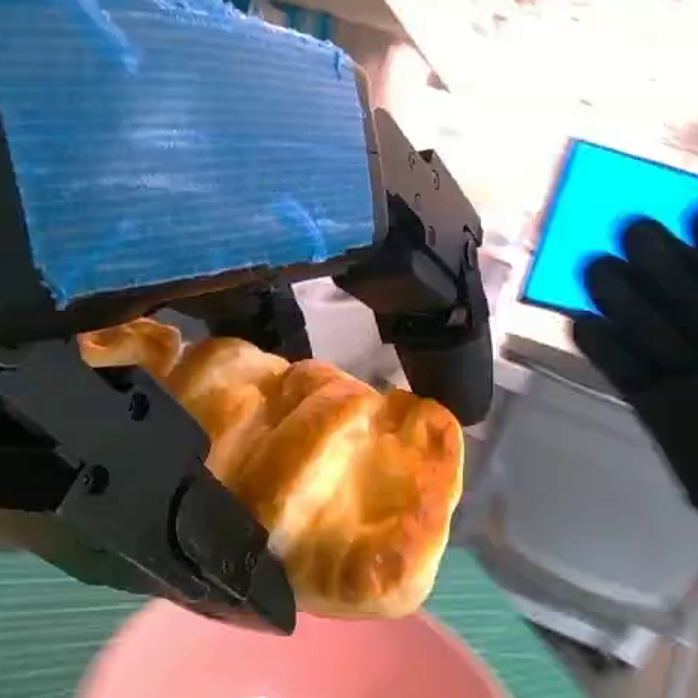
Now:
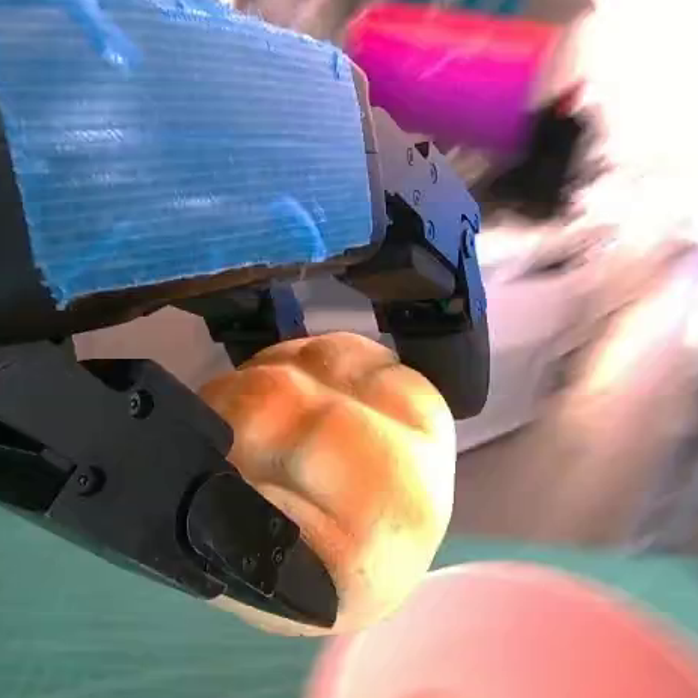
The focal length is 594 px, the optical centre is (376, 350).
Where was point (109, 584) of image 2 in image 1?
out of view
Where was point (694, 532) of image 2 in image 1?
[484, 524]
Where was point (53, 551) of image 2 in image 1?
out of view
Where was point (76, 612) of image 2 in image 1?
out of view
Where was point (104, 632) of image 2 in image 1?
out of view
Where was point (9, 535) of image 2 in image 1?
out of view
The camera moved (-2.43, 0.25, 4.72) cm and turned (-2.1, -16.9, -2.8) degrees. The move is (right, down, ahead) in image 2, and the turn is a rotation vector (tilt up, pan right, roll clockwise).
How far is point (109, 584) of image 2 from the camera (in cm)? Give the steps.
Match in image 1: out of view, so can't triangulate
Depth by eye ≈ 35.0 cm
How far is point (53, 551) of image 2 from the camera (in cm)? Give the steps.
Match in image 1: out of view, so can't triangulate
Depth by eye ≈ 36.3 cm
